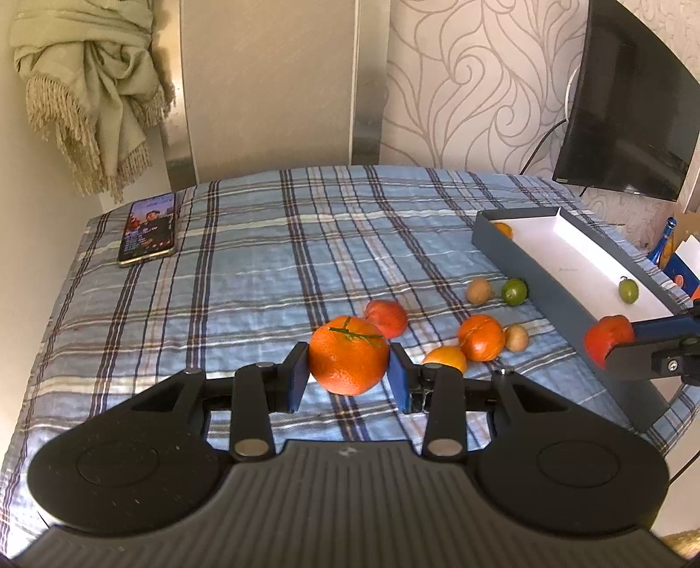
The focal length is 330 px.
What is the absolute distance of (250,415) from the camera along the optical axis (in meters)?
0.073

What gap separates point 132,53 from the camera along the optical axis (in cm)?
30.4

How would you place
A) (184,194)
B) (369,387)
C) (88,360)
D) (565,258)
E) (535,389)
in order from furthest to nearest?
(184,194) > (565,258) > (88,360) > (369,387) > (535,389)

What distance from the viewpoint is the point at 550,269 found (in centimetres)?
34.4

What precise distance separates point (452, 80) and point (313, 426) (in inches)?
25.68

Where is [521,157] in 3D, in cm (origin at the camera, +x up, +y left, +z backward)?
(29.1, -42.8, -69.5)

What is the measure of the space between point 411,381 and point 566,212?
438 millimetres

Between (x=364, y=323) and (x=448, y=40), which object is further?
(x=448, y=40)

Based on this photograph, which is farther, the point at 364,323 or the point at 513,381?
the point at 364,323

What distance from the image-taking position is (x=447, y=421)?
0.071 m

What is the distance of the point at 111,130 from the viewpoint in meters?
0.336

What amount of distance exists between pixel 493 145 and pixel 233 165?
56.7 cm

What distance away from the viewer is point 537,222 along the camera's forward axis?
0.401 meters

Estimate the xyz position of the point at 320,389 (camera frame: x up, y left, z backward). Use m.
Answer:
(-0.082, 0.021, -0.224)

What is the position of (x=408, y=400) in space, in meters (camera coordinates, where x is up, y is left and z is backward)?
(-0.042, -0.020, -0.102)

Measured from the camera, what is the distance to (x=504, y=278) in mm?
330

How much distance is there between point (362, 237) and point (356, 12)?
384 millimetres

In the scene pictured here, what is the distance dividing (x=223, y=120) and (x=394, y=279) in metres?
0.402

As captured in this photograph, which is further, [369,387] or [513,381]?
[369,387]

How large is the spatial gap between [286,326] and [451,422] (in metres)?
0.211

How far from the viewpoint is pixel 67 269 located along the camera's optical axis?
35.1cm

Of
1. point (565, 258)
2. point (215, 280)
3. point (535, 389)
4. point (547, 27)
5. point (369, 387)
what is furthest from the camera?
point (547, 27)

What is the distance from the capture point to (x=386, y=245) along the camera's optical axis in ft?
1.196
